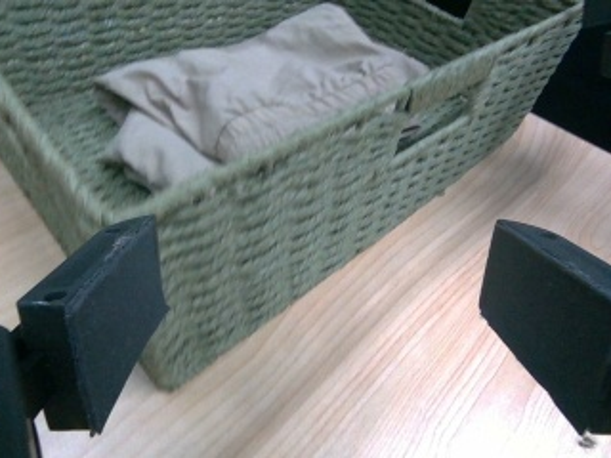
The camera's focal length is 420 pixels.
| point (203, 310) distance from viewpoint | 175 mm |
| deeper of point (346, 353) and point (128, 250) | point (346, 353) |
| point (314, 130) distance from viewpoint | 158 mm |
